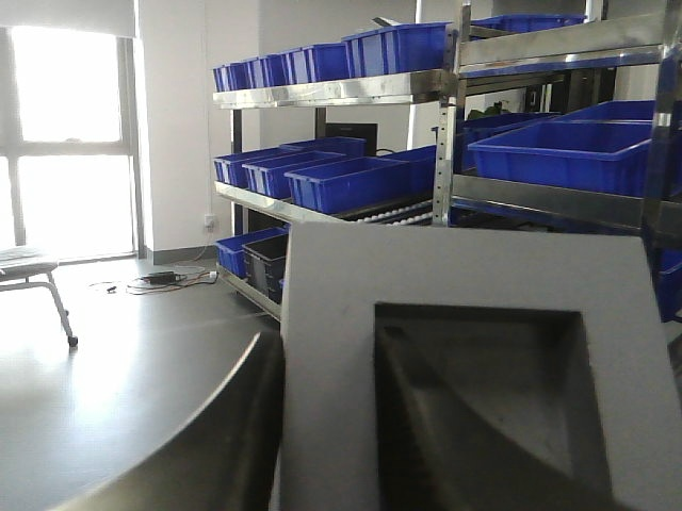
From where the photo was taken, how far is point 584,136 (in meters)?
1.69

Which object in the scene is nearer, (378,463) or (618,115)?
(378,463)

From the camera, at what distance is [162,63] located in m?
3.97

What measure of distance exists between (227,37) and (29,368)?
2.82 m

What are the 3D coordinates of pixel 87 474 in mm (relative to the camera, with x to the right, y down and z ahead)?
(-815, 827, 1807)

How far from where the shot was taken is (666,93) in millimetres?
1147

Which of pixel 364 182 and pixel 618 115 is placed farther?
pixel 364 182

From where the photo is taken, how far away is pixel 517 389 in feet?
0.37

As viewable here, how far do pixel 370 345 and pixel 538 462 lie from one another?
0.127ft

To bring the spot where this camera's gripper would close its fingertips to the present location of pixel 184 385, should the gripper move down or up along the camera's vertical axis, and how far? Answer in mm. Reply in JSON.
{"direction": "down", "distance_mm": 670}

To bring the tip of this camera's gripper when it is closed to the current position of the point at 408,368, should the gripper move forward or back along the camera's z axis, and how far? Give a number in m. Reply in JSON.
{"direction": "back", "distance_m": 0.023}

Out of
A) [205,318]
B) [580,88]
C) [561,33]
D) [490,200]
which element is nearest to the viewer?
[561,33]

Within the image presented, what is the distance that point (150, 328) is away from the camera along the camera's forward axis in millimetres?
3032

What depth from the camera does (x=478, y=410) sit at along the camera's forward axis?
13.2cm

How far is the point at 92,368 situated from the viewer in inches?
100.43

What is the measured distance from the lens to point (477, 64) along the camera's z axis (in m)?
1.64

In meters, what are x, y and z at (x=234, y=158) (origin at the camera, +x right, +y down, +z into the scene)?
(-0.560, -0.435, 3.164)

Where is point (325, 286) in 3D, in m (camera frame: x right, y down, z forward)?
(-0.001, 0.011, 0.107)

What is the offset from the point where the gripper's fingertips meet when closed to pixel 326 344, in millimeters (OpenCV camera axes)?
(-1, -8, -18)

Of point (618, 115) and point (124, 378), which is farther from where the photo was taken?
point (124, 378)

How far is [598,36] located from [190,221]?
11.679ft

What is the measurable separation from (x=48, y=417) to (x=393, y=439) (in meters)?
2.45

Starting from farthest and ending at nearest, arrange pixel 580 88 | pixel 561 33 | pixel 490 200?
pixel 580 88 → pixel 490 200 → pixel 561 33

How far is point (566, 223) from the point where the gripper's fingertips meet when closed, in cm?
140.7

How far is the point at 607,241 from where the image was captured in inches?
4.62

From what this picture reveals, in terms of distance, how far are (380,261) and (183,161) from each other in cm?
429.0
